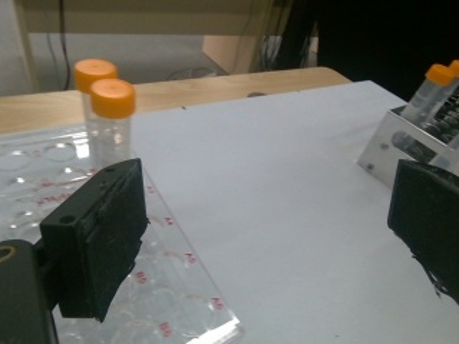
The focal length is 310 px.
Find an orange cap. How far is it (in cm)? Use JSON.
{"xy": [95, 69], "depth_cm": 15.9}
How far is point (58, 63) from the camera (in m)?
1.502
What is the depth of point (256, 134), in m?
0.367
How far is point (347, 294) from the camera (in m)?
0.231
